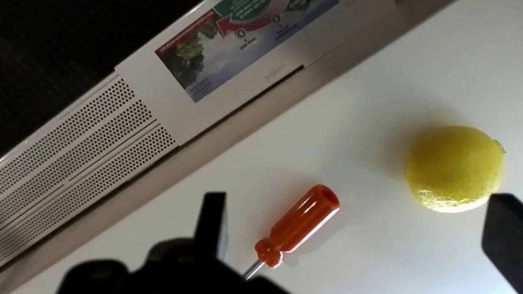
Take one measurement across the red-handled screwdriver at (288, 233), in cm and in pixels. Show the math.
Physical span ≈ 3.0 cm
Opposite edges: (277, 221), (299, 245)
Apparent span = sqrt((299 - 277)^2 + (245 - 221)^2) = 33 px
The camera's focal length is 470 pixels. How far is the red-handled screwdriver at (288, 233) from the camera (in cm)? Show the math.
Distance from the camera = focal length * physical span / apparent span = 470 * 3.0 / 33 = 42.7 cm
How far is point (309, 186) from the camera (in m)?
0.415
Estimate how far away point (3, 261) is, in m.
0.647
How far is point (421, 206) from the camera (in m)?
0.424
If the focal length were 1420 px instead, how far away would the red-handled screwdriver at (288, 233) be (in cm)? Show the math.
Distance from the camera = focal length * physical span / apparent span = 1420 * 3.0 / 33 = 129.1 cm
